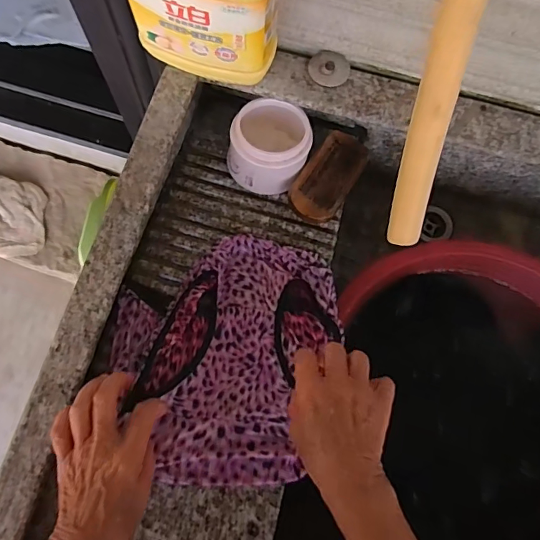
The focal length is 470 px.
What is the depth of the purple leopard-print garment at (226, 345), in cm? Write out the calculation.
Edge pixels: (226, 236), (224, 487)
Real size parallel to the image plane: about 26.3 cm
Apparent size = sqrt((226 - 224)^2 + (487 - 236)^2) = 251 px
Depth = focal length * real size / apparent size = 470 * 26.3 / 251 = 49.2 cm
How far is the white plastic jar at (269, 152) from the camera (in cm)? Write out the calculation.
Edge pixels: (269, 98), (269, 195)
Real size parallel to the image plane: about 11.7 cm
Apparent size = 195 - 98 = 97 px
Depth = focal length * real size / apparent size = 470 * 11.7 / 97 = 56.7 cm
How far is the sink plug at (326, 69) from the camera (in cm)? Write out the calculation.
Edge pixels: (306, 69), (350, 69)
Real size parallel to the image plane: about 5.0 cm
Apparent size = 350 - 306 = 44 px
Depth = focal length * real size / apparent size = 470 * 5.0 / 44 = 53.4 cm
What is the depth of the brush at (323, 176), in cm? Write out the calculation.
Edge pixels: (357, 139), (301, 216)
Real size parallel to the image plane: about 11.7 cm
Apparent size = sqrt((357 - 301)^2 + (216 - 139)^2) = 95 px
Depth = focal length * real size / apparent size = 470 * 11.7 / 95 = 57.9 cm
